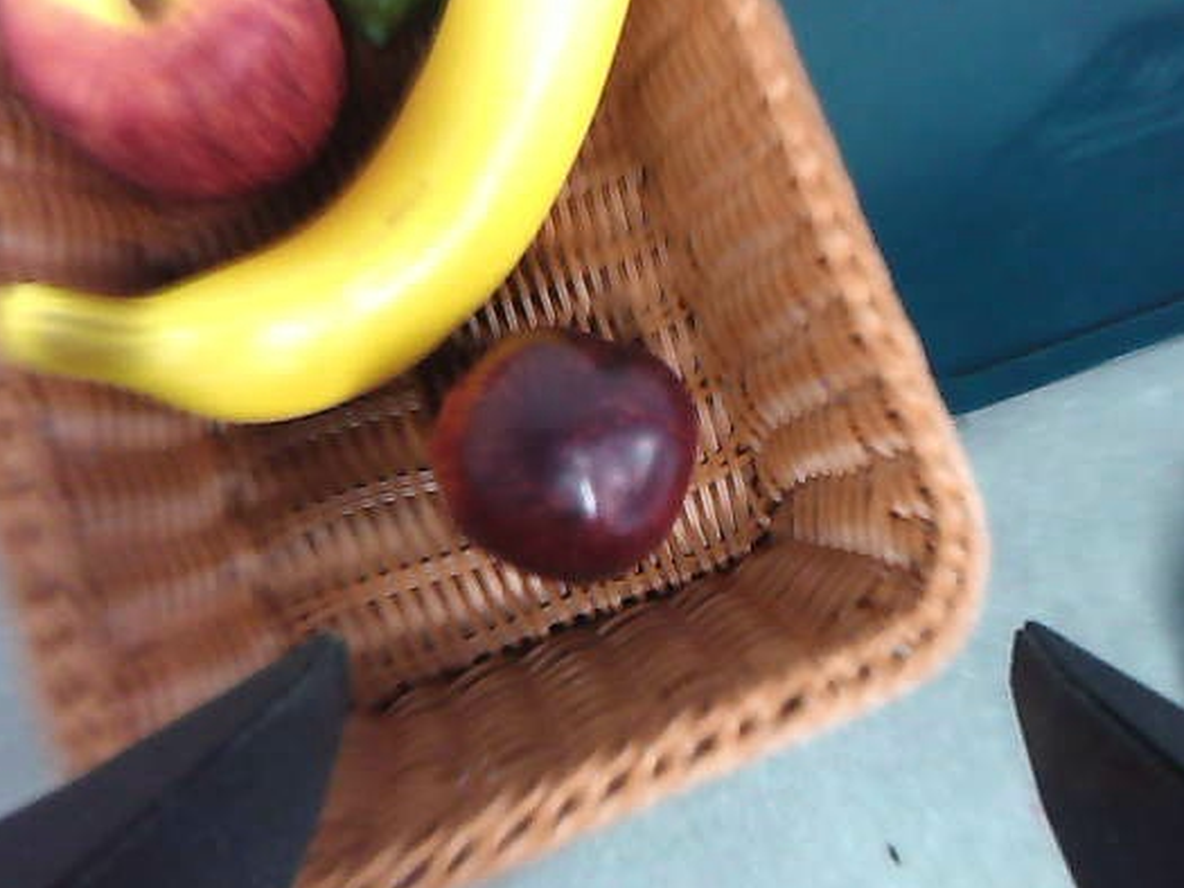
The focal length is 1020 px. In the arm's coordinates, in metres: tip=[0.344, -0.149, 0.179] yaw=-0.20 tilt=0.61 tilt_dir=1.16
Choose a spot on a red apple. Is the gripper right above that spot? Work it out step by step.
Red apple: at (161, 23)
Where the gripper would land: (615, 656)
Offset right in the picture: about -0.097 m
Offset up in the picture: about 0.127 m
Picture right, in the arm's axes = (cos(yaw), sin(yaw)) = (cos(-0.20), sin(-0.20)) = (0.980, -0.199)
Picture up, in the arm's axes = (-sin(yaw), cos(yaw)) = (0.199, 0.980)
Move = offset right * picture right + offset up * picture up = -0.097 * (0.980, -0.199) + 0.127 * (0.199, 0.980) = (-0.070, 0.144) m
Goal = tip + move = (0.344, -0.149) + (-0.070, 0.144) = (0.274, -0.005) m
Distance to move = sqrt((-0.070)^2 + 0.144^2) = 0.160 m
Lined up (within 0.02 m)? 0.160 >= 0.02, so no
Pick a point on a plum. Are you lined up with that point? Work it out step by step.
Plum: at (567, 451)
Where the gripper would land: (615, 656)
Offset right in the picture: about -0.013 m
Offset up in the picture: about 0.041 m
Picture right, in the arm's axes = (cos(yaw), sin(yaw)) = (cos(-0.20), sin(-0.20)) = (0.980, -0.199)
Picture up, in the arm's axes = (-sin(yaw), cos(yaw)) = (0.199, 0.980)
Move = offset right * picture right + offset up * picture up = -0.013 * (0.980, -0.199) + 0.041 * (0.199, 0.980) = (-0.005, 0.043) m
Goal = tip + move = (0.344, -0.149) + (-0.005, 0.043) = (0.339, -0.106) m
Distance to move = sqrt((-0.005)^2 + 0.043^2) = 0.043 m
Lined up (within 0.02 m)? 0.043 >= 0.02, so no
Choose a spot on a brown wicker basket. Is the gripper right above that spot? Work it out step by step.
Brown wicker basket: at (849, 436)
Where the gripper would land: (615, 656)
Offset right in the picture: about 0.056 m
Offset up in the picture: about 0.052 m
Picture right, in the arm's axes = (cos(yaw), sin(yaw)) = (cos(-0.20), sin(-0.20)) = (0.980, -0.199)
Picture up, in the arm's axes = (-sin(yaw), cos(yaw)) = (0.199, 0.980)
Move = offset right * picture right + offset up * picture up = 0.056 * (0.980, -0.199) + 0.052 * (0.199, 0.980) = (0.065, 0.040) m
Goal = tip + move = (0.344, -0.149) + (0.065, 0.040) = (0.409, -0.109) m
Distance to move = sqrt(0.065^2 + 0.040^2) = 0.076 m
Lined up (within 0.02 m)? 0.076 >= 0.02, so no
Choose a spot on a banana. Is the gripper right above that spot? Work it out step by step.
Banana: at (400, 208)
Where the gripper would land: (615, 656)
Offset right in the picture: about -0.052 m
Offset up in the picture: about 0.101 m
Picture right, in the arm's axes = (cos(yaw), sin(yaw)) = (cos(-0.20), sin(-0.20)) = (0.980, -0.199)
Picture up, in the arm's axes = (-sin(yaw), cos(yaw)) = (0.199, 0.980)
Move = offset right * picture right + offset up * picture up = -0.052 * (0.980, -0.199) + 0.101 * (0.199, 0.980) = (-0.031, 0.109) m
Goal = tip + move = (0.344, -0.149) + (-0.031, 0.109) = (0.313, -0.040) m
Distance to move = sqrt((-0.031)^2 + 0.109^2) = 0.113 m
Lined up (within 0.02 m)? 0.113 >= 0.02, so no
